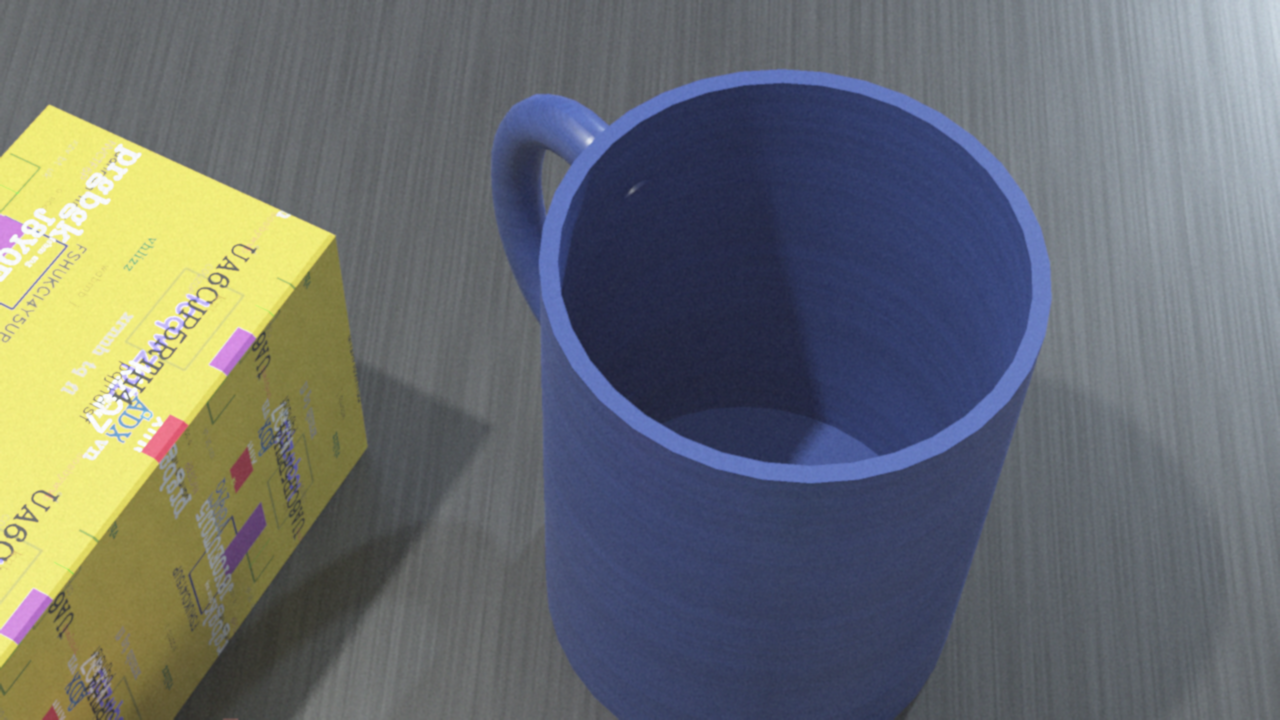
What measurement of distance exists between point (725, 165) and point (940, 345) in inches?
2.15

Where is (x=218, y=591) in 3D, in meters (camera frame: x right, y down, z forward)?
(-0.080, 0.044, 0.402)

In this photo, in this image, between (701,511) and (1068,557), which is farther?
(1068,557)

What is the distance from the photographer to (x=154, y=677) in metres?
0.391

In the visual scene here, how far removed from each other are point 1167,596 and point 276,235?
192 millimetres

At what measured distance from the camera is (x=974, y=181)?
1.174ft

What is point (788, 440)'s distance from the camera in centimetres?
44.3

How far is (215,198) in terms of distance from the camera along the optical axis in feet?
1.267

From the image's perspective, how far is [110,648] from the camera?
0.369 m

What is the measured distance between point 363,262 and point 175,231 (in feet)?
0.301

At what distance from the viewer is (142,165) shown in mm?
390

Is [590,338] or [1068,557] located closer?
[590,338]

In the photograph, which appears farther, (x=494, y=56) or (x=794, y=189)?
(x=494, y=56)

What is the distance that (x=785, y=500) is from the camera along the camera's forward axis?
1.060 ft

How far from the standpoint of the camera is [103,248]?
0.379m

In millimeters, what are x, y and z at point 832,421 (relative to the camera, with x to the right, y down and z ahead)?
(40, 13, 444)

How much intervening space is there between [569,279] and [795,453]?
0.314ft
